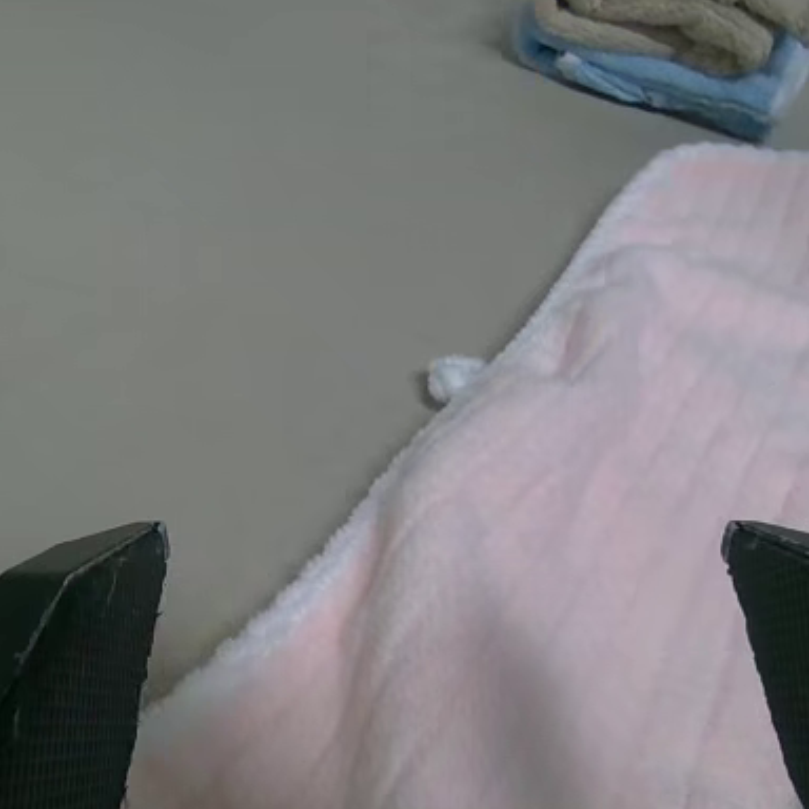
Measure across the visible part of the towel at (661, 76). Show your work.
True size ≈ 15.3 cm
Edge pixels: (520, 62), (799, 91)
Apparent size = √((799 − 520)² + (91 − 62)²) = 281 px
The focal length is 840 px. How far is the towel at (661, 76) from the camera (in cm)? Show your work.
Depth = focal length × true size ÷ apparent size = 840 × 15.3 ÷ 281 = 45.7 cm
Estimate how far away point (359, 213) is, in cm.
32.1
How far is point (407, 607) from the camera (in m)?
0.182
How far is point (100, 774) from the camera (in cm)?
8.0
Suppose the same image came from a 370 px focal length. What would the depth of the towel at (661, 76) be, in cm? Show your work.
Depth = focal length × true size ÷ apparent size = 370 × 15.3 ÷ 281 = 20.1 cm
